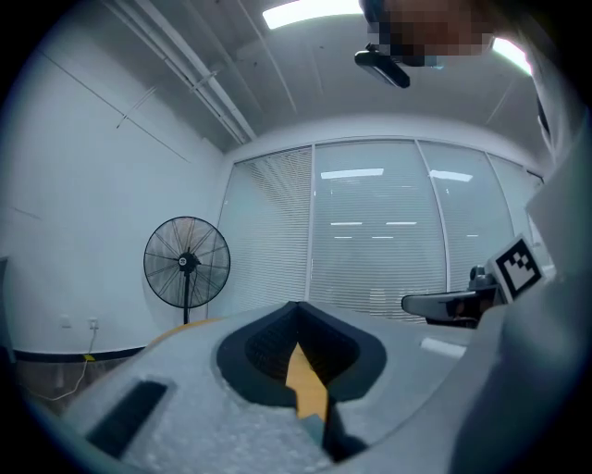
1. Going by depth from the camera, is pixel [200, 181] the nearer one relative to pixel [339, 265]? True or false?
false
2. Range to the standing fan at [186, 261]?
Looks like 40.2 inches.
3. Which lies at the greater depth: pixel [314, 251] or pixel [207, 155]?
The farther one is pixel [207, 155].
